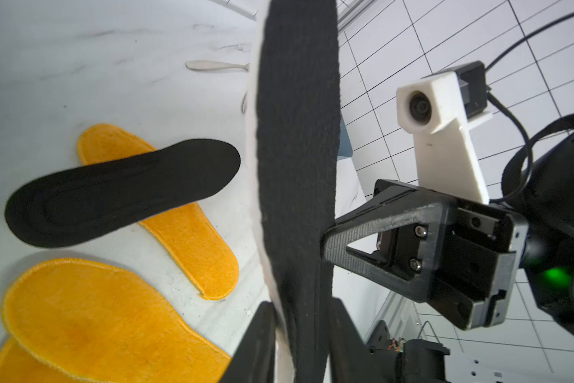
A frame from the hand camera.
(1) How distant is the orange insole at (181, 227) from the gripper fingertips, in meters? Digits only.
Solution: 0.24
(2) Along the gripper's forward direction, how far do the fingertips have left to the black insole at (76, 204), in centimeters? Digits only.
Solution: 12
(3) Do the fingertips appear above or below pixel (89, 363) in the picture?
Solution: Above.
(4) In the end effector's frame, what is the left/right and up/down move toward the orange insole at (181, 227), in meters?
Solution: left 0.14 / down 0.09
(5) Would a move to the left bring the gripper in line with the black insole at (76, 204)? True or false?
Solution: True.
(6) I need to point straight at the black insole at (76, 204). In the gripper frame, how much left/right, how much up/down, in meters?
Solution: left 0.20 / down 0.03
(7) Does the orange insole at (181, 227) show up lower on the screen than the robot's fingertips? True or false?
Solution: False.
